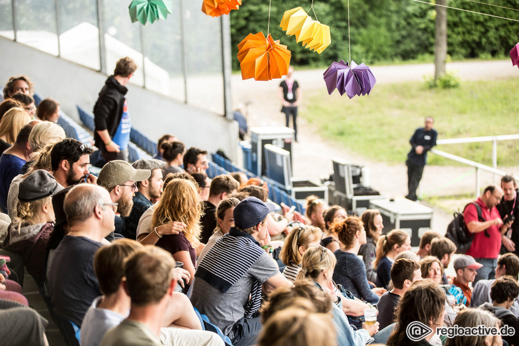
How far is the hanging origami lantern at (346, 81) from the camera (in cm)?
835.9
